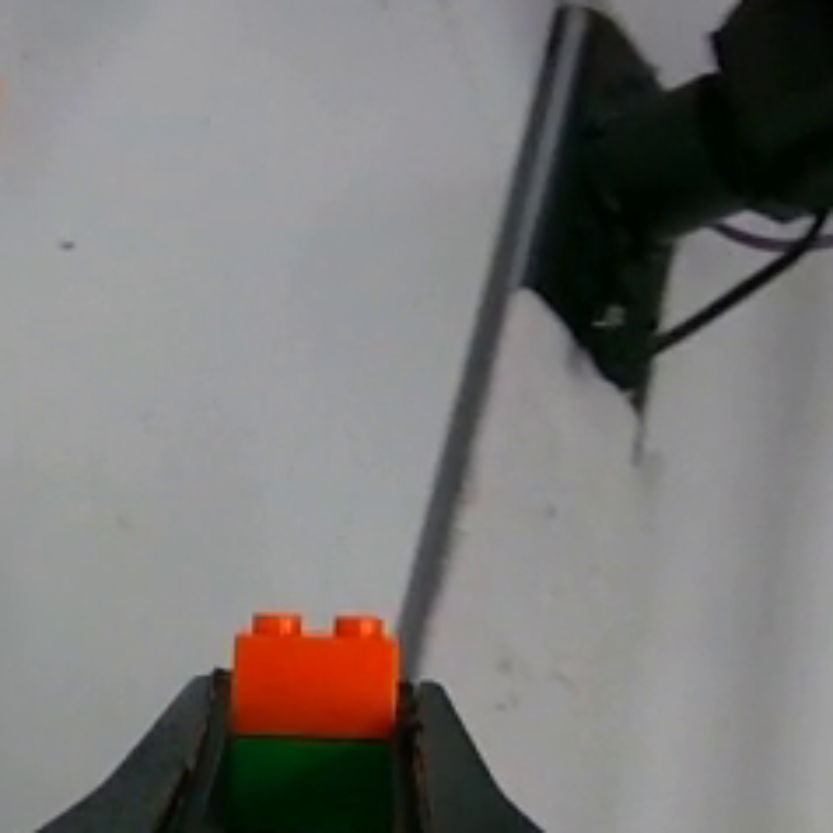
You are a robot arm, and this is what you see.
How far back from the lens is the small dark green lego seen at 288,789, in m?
0.129 m

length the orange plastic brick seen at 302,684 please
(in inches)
0.6 in

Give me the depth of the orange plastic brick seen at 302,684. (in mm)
129 mm

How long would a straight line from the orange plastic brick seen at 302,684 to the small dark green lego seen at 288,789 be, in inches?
0.4 in

